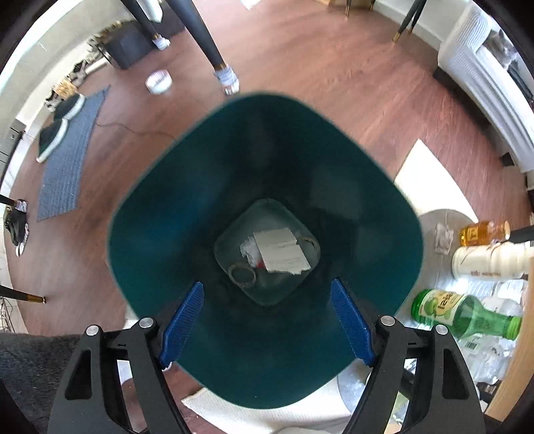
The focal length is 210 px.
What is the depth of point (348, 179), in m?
0.187
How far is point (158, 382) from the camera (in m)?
0.042
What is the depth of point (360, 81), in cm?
48.7
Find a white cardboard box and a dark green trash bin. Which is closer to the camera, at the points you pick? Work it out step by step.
White cardboard box: pixel (282, 250), depth ≈ 36.3 cm
Dark green trash bin: pixel (187, 207), depth ≈ 23.5 cm
Depths: 23.5 < 36.3
Closer: dark green trash bin
